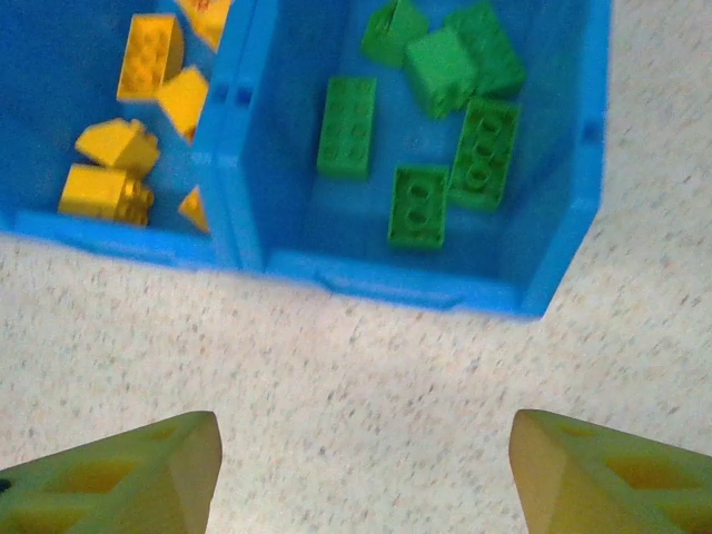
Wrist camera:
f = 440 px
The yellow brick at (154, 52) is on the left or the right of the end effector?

Should be left.

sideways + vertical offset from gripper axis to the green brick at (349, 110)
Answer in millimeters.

You'd move 7mm to the left and 41mm up.

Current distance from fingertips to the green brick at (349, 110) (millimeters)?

The gap is 231mm.

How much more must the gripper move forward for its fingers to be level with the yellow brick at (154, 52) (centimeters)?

Roughly 26.4cm.

